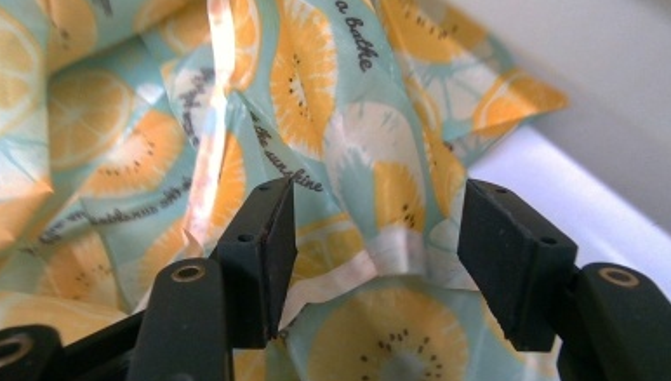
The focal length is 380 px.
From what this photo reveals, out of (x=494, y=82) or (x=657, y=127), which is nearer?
(x=657, y=127)

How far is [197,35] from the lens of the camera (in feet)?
0.509

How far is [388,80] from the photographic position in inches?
3.85

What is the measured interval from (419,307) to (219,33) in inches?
3.85

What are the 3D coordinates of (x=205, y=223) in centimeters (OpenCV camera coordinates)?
(-3.4, 0.9, 10.1)

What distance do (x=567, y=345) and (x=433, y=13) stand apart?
0.364 feet

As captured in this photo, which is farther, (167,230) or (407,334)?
(167,230)

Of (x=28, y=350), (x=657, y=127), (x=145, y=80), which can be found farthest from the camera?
(x=145, y=80)

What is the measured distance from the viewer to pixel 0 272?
10.9cm

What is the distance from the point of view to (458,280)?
97mm

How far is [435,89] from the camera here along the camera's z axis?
0.130 meters

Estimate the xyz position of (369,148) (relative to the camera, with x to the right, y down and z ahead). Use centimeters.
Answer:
(0.9, -1.2, 10.5)

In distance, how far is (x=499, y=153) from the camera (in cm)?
13.6

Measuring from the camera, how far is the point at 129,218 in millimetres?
123

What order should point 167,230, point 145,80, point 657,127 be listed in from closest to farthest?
point 657,127, point 167,230, point 145,80

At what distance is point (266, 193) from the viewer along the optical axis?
8.6cm

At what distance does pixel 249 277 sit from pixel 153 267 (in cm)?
6.5

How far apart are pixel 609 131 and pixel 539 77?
0.038 m

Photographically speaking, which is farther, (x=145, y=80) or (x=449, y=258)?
(x=145, y=80)

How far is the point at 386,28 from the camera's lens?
13.7cm

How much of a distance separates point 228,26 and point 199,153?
4.0 cm

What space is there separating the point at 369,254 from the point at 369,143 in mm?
31

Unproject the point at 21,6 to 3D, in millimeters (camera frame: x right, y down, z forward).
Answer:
(-105, -62, 129)
